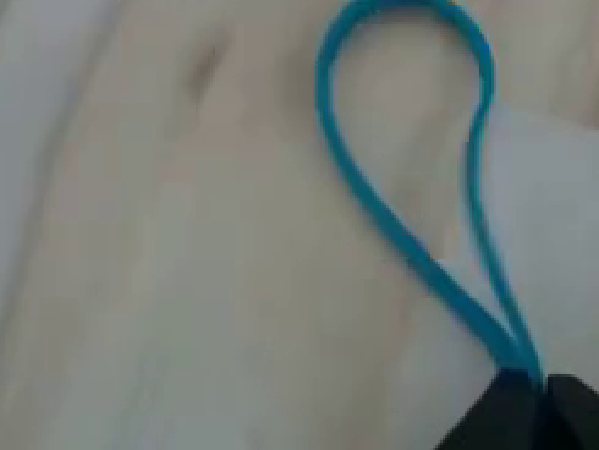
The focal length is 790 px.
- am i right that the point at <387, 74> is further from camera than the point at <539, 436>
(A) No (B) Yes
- (B)
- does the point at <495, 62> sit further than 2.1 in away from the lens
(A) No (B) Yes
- (B)
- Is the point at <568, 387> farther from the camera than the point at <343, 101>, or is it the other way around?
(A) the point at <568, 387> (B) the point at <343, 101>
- (B)
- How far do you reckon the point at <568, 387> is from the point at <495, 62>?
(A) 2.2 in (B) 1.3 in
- (A)
